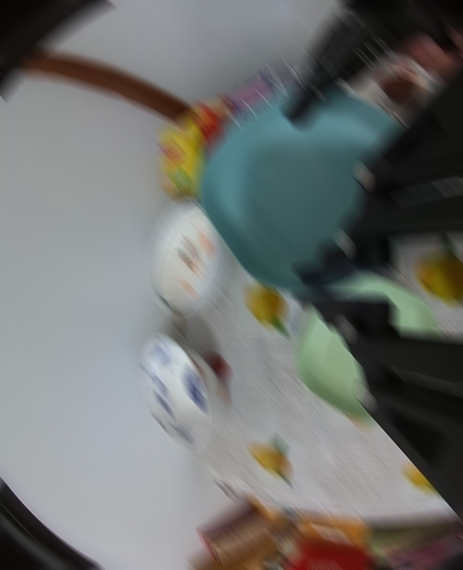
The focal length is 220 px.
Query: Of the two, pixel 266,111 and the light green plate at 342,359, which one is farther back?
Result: The light green plate at 342,359
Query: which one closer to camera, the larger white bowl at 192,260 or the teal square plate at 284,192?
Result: The teal square plate
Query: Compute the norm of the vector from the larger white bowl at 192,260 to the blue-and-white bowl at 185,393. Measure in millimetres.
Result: 258mm
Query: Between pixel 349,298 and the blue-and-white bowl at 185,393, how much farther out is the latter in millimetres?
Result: 290mm
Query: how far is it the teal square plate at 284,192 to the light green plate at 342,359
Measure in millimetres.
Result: 188mm
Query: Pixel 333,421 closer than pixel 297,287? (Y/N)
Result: N
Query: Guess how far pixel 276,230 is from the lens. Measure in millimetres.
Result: 146mm
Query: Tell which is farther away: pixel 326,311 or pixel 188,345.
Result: Pixel 188,345
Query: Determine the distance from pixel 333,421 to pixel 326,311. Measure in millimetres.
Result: 214mm
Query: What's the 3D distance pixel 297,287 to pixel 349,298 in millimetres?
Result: 42mm
